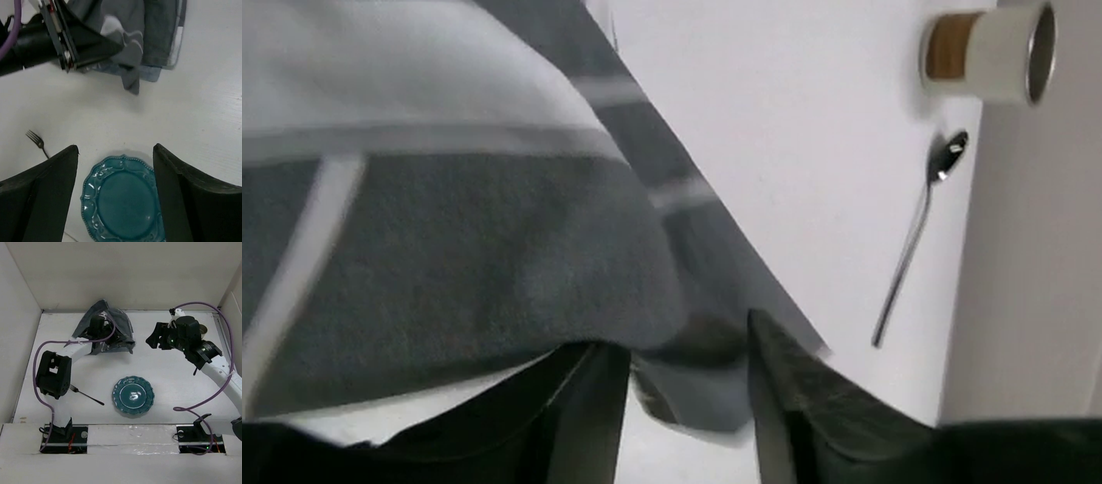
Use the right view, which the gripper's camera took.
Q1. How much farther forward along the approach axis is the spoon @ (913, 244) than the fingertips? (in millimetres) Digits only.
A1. 269

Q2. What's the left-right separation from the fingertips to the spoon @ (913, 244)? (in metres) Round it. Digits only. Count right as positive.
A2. +0.19

